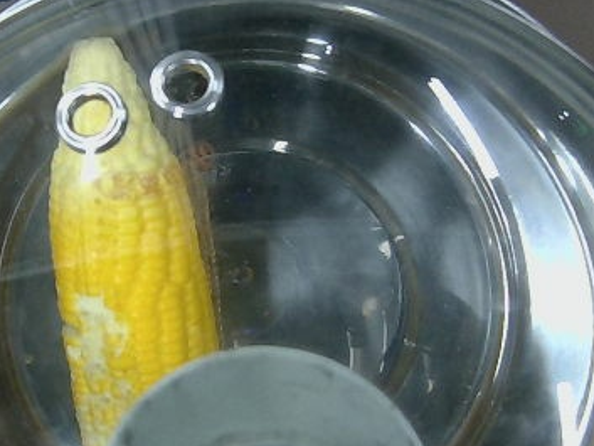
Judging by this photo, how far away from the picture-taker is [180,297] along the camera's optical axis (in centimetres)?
22.7

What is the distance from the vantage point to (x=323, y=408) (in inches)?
6.13

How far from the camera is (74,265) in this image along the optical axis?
8.68 inches

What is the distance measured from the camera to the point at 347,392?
0.161 meters

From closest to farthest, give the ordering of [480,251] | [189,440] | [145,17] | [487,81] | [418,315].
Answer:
[189,440], [145,17], [487,81], [480,251], [418,315]

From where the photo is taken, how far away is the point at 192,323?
23.1cm

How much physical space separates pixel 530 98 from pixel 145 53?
10.3 centimetres

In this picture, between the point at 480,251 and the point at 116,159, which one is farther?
the point at 480,251

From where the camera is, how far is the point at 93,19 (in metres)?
0.195

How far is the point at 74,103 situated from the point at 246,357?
0.086m

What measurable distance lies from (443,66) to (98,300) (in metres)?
0.118

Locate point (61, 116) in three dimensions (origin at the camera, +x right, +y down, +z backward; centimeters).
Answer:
(-6.0, -2.7, -19.4)

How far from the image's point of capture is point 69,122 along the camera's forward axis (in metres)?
0.197

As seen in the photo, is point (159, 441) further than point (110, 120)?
No

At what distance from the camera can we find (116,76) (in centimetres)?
20.2

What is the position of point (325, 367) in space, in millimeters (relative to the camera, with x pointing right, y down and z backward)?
(6, 30, -163)

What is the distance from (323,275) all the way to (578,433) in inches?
3.78

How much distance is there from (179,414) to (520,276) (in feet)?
0.453

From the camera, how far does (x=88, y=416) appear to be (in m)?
0.235

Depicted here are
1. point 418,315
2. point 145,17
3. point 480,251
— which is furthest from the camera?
point 418,315

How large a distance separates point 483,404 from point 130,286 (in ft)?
0.410

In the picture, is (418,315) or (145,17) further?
(418,315)

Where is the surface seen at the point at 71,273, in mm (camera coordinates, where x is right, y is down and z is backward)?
(-65, 15, -221)
